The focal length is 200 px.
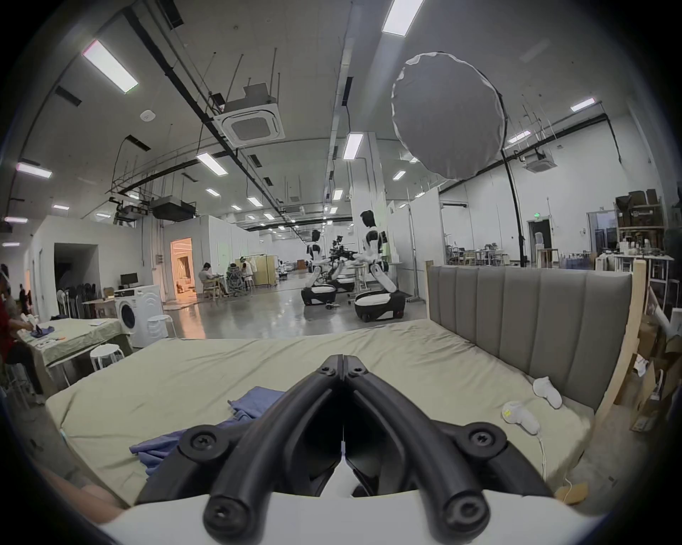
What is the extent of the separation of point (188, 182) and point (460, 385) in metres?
9.788

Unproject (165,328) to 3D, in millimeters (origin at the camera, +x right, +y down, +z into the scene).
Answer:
(-2560, 810, 2155)

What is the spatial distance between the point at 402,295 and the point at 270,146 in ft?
22.452

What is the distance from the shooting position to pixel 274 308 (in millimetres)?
4343

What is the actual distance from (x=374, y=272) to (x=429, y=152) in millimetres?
1903

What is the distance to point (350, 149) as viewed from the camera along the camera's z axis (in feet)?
13.985

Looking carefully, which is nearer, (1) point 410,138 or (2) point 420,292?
(1) point 410,138

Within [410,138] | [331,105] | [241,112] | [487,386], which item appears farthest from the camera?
[331,105]

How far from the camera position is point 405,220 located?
3684 mm

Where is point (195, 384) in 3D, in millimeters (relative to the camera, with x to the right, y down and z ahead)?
(-581, 449, 593)

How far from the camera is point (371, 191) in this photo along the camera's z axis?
252.06 inches

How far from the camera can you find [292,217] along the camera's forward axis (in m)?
8.721

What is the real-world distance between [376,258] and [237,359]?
85.26 inches

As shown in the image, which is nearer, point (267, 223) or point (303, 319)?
point (303, 319)

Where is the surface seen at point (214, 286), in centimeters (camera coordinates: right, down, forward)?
(-426.1, 47.7, 594.5)

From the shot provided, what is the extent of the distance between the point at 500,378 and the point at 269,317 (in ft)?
12.221

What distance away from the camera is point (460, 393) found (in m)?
0.470

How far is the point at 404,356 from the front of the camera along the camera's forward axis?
0.781 m

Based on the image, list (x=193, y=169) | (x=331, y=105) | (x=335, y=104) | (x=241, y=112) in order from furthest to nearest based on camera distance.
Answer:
(x=193, y=169) → (x=331, y=105) → (x=335, y=104) → (x=241, y=112)

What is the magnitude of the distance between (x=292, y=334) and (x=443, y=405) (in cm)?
241.0

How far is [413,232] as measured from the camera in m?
3.451

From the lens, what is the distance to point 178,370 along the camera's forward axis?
0.685m

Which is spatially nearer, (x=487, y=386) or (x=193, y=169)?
(x=487, y=386)
